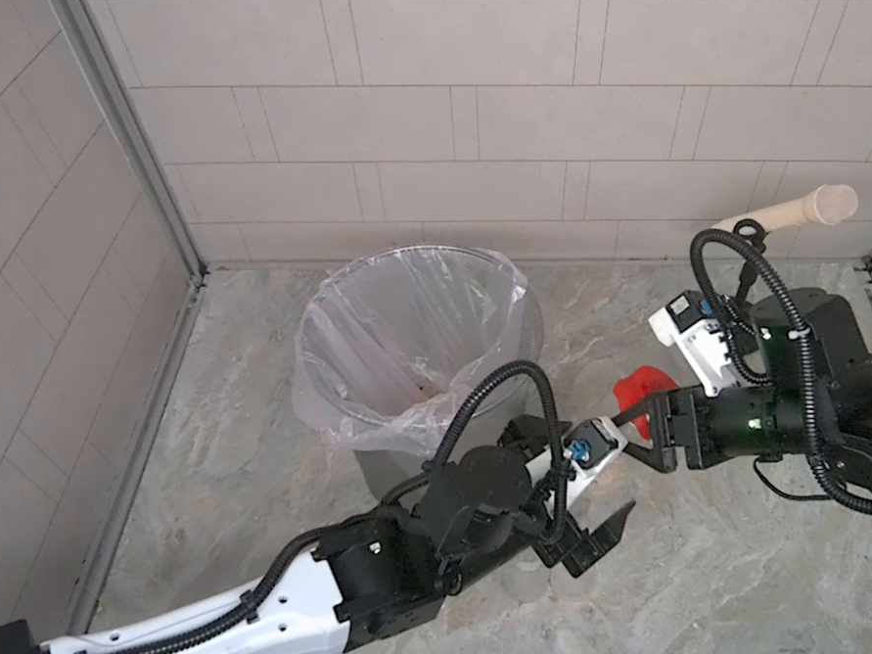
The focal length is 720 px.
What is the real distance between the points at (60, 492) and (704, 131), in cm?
100.2
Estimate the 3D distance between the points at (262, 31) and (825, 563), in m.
0.994
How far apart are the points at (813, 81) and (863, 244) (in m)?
0.358
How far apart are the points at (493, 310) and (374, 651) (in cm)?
41.8
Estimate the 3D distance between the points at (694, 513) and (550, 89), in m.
0.613
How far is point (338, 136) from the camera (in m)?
1.076
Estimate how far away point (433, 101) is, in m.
1.037
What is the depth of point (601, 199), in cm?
117.1
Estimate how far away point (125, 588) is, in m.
0.875
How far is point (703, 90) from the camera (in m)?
1.022
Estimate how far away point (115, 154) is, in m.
1.045
